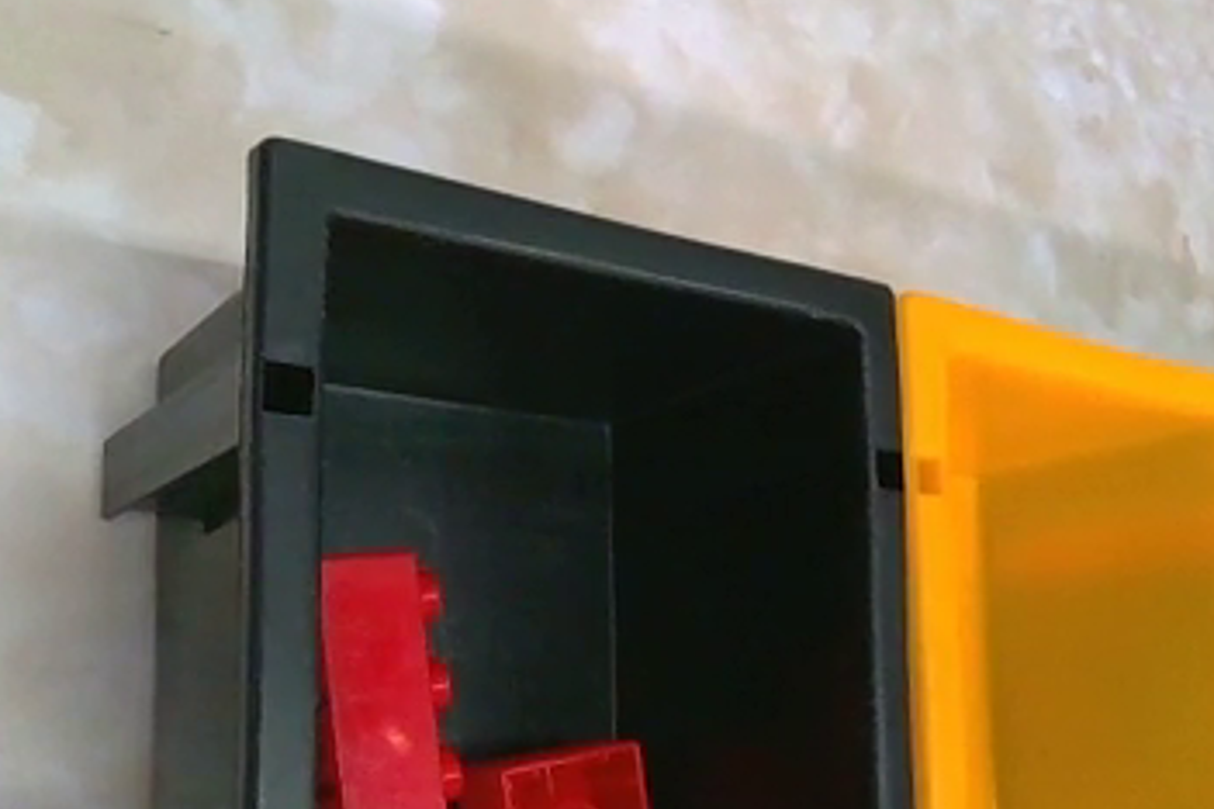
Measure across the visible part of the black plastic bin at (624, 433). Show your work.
Physical span ≈ 12.7 cm
Edges: (156, 776), (906, 747)
Span in the image = √((906 − 156)² + (776 − 747)²) = 751 px
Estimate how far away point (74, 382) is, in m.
0.242
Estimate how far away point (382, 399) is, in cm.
27.1
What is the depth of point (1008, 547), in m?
0.359
